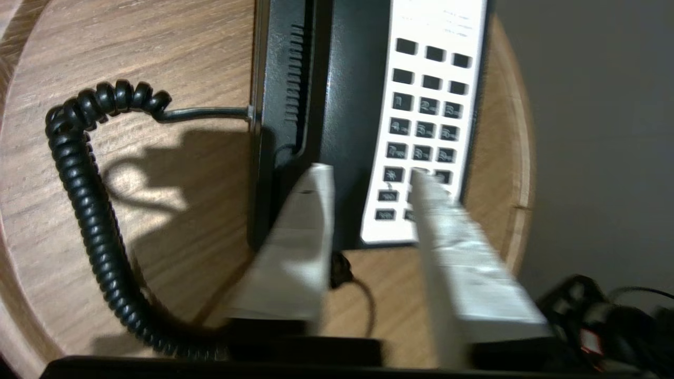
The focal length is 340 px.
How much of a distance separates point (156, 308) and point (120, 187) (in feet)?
0.24

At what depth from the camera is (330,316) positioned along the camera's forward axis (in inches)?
9.91

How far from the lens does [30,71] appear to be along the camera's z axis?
0.17m

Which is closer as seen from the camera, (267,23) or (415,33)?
(267,23)

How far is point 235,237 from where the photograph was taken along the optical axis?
0.22 metres

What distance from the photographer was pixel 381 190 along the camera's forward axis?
221 millimetres

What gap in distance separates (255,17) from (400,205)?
15.4cm

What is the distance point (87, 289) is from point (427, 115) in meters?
0.23

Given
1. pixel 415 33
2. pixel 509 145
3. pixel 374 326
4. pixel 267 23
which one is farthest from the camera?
pixel 509 145

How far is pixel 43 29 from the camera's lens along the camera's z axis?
0.561ft

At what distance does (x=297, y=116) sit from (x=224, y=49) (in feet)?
0.23

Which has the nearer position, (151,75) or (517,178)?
(151,75)

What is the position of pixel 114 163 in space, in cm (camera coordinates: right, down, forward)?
(-12.5, -1.7, 18.7)

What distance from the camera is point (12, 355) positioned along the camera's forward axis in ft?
0.56

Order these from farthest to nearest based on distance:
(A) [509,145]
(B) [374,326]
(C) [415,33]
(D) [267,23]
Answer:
(A) [509,145], (B) [374,326], (C) [415,33], (D) [267,23]

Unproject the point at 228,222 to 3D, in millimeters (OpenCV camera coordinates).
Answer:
(-71, 18, 215)

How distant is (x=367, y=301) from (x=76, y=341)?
187 mm

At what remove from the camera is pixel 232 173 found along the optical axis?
21.4 centimetres

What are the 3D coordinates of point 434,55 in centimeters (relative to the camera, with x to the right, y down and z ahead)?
(6.2, -8.9, 21.8)

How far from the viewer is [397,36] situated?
0.20m

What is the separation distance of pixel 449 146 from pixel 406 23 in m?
0.09

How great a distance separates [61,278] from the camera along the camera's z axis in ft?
0.59

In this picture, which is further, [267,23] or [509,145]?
[509,145]
